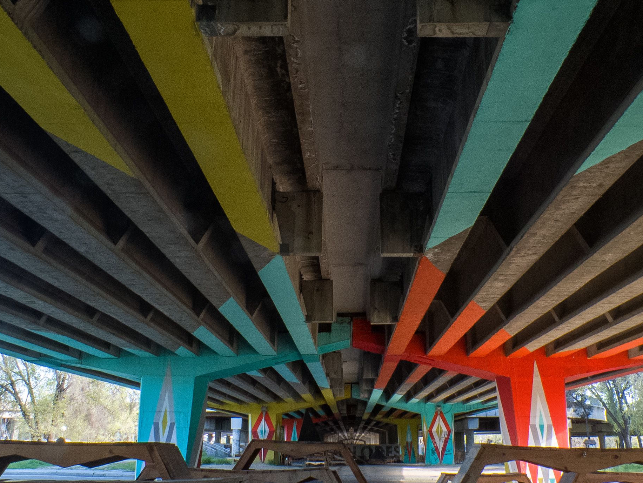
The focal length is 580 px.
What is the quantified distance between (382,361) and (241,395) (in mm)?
20394

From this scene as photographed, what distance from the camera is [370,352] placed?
2519 centimetres

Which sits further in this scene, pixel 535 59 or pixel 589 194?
pixel 589 194

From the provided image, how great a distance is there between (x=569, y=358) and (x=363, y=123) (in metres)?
16.8

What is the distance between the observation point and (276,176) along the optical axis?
8420 mm

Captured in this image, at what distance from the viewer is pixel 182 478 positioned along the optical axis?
7.38m

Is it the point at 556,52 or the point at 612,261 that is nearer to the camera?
the point at 556,52

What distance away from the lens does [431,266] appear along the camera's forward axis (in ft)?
32.4

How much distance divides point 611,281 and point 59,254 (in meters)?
10.6

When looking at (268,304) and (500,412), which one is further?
(500,412)

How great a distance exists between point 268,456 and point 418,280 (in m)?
46.5

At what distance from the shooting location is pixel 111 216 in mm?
9633

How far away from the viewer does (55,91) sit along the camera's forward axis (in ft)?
16.5

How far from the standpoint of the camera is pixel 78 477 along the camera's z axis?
1945 cm

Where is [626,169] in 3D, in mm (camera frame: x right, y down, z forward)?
(3512, -831, 6565)

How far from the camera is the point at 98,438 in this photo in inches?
2407

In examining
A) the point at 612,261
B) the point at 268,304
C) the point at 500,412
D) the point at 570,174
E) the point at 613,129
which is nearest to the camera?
the point at 613,129

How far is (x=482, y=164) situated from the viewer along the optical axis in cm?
627

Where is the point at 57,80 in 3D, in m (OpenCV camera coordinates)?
(-2.18, -1.34, 4.85)

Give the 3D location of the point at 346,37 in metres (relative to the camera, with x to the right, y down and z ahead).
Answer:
(0.24, -1.93, 5.41)

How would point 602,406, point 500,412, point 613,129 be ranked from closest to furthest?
point 613,129 → point 500,412 → point 602,406

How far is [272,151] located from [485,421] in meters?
59.5

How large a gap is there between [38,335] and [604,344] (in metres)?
18.1
